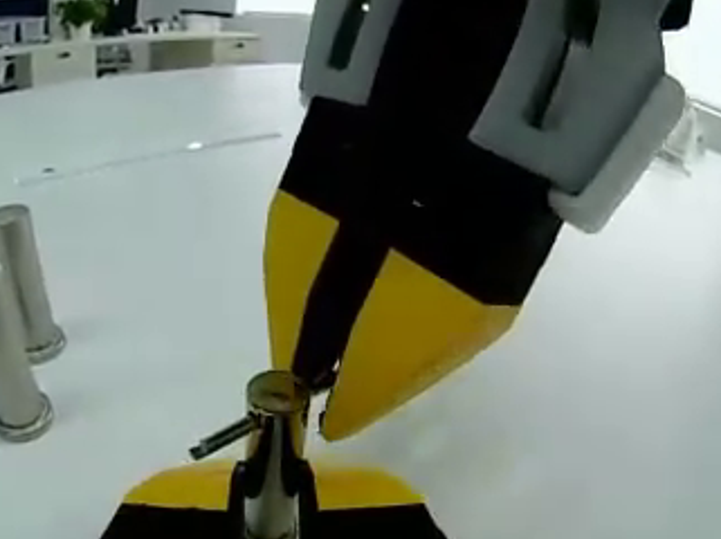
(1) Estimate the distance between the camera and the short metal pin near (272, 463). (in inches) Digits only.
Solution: 4.0
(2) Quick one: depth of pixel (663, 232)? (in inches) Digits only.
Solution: 17.1
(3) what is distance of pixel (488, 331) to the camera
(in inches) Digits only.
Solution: 3.1
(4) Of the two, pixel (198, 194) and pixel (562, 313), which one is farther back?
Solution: pixel (198, 194)
